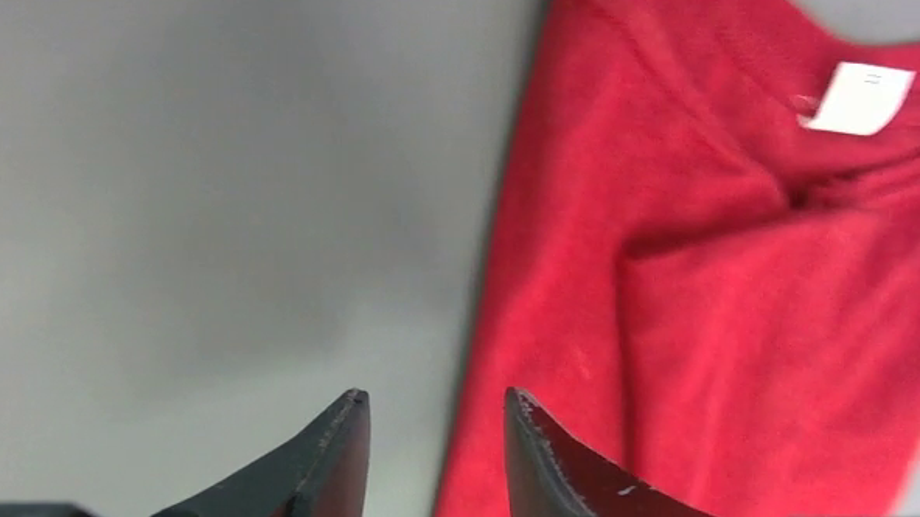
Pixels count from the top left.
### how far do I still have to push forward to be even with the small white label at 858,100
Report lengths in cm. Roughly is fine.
Around 10 centimeters

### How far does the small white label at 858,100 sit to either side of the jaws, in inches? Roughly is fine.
Right 5 inches

